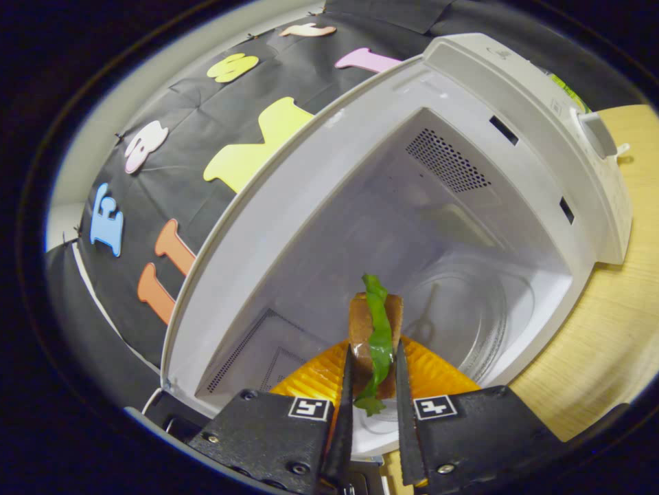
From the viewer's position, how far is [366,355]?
0.363 ft

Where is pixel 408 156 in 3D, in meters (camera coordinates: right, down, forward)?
(0.062, -0.087, 0.161)

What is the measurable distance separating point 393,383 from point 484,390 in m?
0.058

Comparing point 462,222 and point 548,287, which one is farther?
point 462,222

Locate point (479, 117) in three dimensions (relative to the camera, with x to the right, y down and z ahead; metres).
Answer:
(0.082, -0.089, 0.085)

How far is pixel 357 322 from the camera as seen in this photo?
0.420 ft

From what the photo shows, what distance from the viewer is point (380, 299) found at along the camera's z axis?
13.2 centimetres

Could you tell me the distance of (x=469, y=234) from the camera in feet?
0.687

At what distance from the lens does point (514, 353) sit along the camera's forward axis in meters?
0.104

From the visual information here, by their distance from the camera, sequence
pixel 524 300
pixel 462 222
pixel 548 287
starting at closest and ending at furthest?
pixel 548 287, pixel 524 300, pixel 462 222

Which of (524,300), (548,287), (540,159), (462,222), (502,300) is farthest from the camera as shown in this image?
(462,222)

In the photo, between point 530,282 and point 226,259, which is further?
point 530,282

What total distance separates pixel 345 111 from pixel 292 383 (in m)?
0.148

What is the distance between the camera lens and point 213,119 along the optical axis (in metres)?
0.527

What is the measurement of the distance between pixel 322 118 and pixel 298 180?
3.7cm

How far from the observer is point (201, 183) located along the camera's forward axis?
0.536 m

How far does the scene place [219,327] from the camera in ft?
0.326

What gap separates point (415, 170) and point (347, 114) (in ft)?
0.368

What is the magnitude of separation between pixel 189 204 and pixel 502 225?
0.684 meters

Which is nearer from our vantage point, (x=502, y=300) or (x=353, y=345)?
(x=353, y=345)

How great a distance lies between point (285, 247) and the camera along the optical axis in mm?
96

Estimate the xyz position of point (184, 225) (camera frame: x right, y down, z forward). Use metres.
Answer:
(-0.417, -0.070, 0.523)

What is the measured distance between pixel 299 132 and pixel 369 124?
0.108 feet
